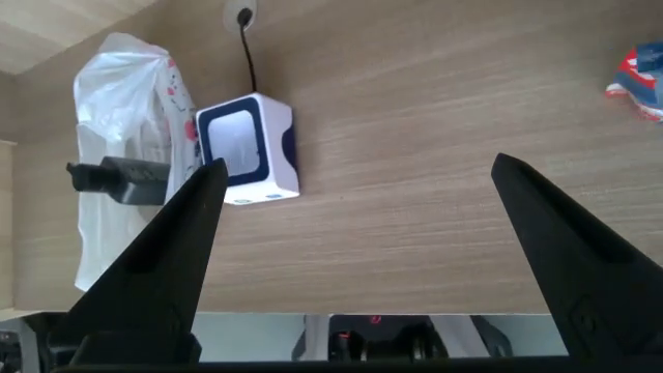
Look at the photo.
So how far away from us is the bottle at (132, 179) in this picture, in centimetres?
39.4cm
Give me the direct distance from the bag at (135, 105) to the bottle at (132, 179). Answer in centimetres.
11.2cm
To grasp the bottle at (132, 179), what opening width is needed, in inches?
2.1in
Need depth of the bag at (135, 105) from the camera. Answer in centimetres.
44.2cm
